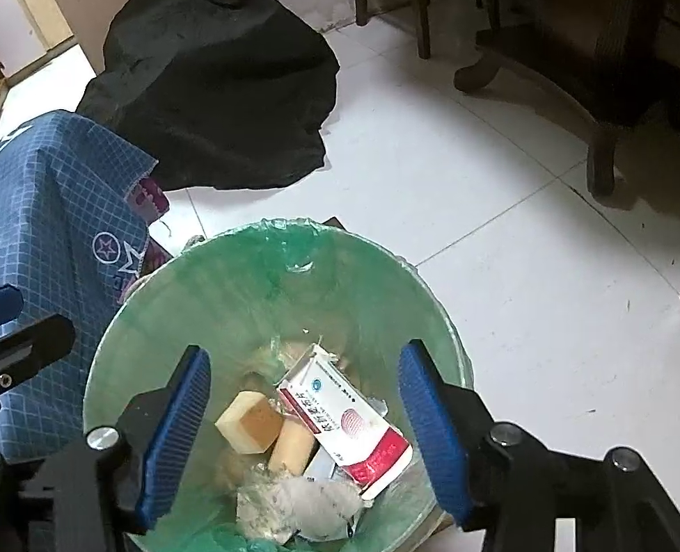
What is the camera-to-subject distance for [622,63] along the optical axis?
74.7cm

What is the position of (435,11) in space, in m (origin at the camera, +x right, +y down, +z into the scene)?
(0.417, -1.085, 1.499)

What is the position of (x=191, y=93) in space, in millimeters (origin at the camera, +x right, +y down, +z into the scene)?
(-381, -475, 994)

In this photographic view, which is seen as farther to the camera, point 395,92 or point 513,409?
point 395,92

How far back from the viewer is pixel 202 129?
39.70 inches

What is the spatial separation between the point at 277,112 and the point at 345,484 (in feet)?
3.373

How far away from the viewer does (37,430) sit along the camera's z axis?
23.7 cm

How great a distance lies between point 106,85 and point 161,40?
232 mm

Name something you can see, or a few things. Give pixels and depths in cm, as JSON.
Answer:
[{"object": "grey cloth", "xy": [323, 505], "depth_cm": 28.0}, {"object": "orange sponge", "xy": [250, 421], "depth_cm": 33.1}]

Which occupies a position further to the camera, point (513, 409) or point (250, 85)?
point (250, 85)

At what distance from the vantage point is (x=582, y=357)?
0.664 m

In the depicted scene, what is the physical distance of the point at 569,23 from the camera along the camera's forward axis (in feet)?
2.594

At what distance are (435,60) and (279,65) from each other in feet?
1.723

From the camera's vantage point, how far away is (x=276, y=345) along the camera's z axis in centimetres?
37.0

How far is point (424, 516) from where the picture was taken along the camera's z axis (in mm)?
172

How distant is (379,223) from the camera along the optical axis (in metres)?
0.916

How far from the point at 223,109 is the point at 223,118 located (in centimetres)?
3.0
